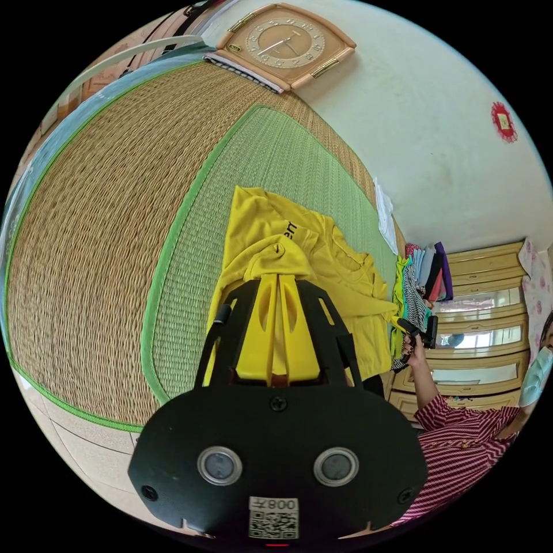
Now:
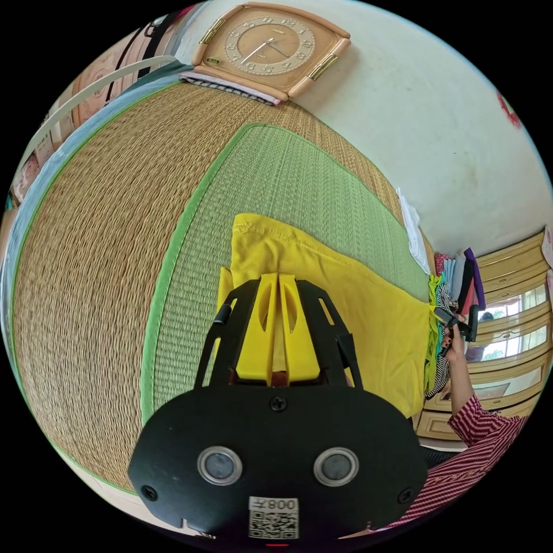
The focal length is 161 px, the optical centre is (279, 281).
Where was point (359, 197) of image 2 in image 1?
[336, 175]
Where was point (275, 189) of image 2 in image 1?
[272, 155]
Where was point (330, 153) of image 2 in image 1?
[316, 139]
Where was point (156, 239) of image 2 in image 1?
[192, 167]
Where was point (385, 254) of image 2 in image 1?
[355, 222]
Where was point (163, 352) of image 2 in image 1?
[187, 236]
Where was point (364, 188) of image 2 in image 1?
[342, 170]
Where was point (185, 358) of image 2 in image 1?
[203, 243]
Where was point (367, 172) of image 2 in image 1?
[347, 159]
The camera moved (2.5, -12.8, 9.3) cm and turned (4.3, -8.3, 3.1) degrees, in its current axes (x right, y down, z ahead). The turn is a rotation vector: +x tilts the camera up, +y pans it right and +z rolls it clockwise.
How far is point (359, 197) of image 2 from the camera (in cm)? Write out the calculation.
Same point in image 1: (336, 175)
Lens distortion: too large to triangulate
Estimated depth ~ 45.9 cm
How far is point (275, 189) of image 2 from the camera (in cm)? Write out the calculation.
Same point in image 1: (272, 155)
Lens distortion: too large to triangulate
Estimated depth ~ 28.4 cm
